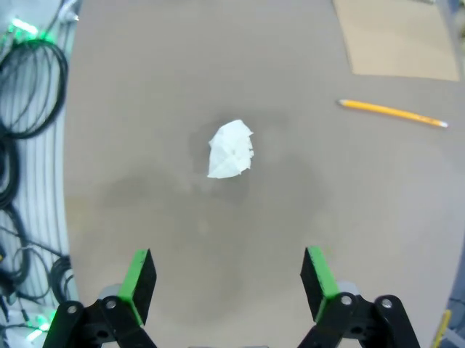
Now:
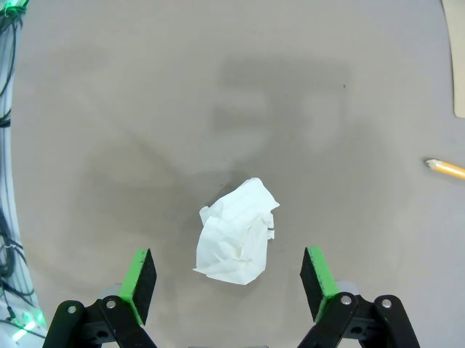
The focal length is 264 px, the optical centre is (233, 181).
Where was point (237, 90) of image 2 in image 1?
[221, 75]
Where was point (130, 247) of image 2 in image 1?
[160, 180]
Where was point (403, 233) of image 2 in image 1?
[335, 147]
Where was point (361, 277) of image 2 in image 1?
[315, 180]
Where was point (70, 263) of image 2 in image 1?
[110, 207]
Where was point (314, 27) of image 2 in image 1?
[259, 39]
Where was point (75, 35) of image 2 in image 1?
[118, 51]
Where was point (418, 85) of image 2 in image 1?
[324, 60]
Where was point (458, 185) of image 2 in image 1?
[367, 114]
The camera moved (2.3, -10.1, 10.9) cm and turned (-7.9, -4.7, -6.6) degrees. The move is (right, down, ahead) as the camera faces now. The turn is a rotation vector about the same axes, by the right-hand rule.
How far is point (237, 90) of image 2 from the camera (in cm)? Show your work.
Match in image 1: (221, 75)
Lens distortion: too large to triangulate
Estimated depth ≈ 15.5 cm
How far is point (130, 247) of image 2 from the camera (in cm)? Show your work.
Match in image 1: (160, 180)
Lens distortion: too large to triangulate
Estimated depth ≈ 18.8 cm
